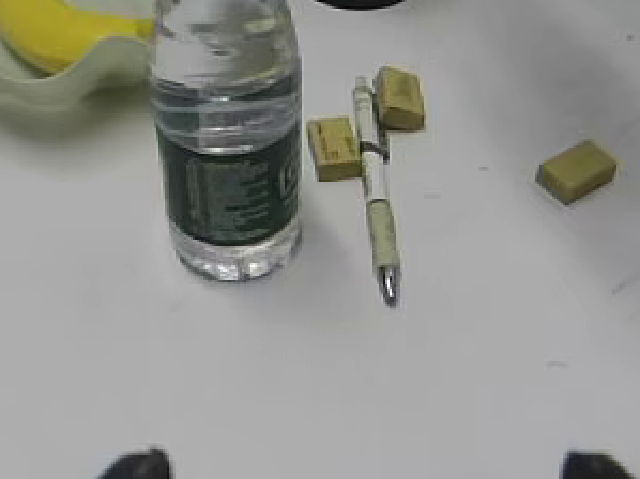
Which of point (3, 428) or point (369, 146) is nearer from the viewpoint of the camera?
point (3, 428)

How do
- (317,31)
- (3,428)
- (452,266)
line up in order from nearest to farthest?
(3,428) → (452,266) → (317,31)

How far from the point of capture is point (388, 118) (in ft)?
1.699

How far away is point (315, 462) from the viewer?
1.293 feet

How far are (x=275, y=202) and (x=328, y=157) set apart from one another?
0.249ft

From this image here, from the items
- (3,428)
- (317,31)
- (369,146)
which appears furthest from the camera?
(317,31)

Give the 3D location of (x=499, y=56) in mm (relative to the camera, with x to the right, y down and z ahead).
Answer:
(96, -98, 563)

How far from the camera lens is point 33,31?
1.720 feet

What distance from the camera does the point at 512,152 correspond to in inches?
20.16

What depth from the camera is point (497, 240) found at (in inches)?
18.63

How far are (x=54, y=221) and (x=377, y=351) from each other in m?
0.160

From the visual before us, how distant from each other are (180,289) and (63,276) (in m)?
0.051

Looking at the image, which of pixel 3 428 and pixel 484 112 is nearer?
pixel 3 428

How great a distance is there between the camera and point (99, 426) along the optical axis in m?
0.404

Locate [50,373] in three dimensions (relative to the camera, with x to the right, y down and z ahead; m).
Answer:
(-0.107, 0.053, 0.420)

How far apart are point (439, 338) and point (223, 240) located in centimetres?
9.8

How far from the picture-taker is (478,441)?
1.318ft

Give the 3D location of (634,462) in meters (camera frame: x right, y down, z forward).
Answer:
(0.119, 0.085, 0.397)

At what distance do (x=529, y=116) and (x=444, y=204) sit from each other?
79 mm

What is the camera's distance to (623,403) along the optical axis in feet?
1.361

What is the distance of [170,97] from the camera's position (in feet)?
1.260

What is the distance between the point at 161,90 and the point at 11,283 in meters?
0.123

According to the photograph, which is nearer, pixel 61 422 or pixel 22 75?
pixel 61 422
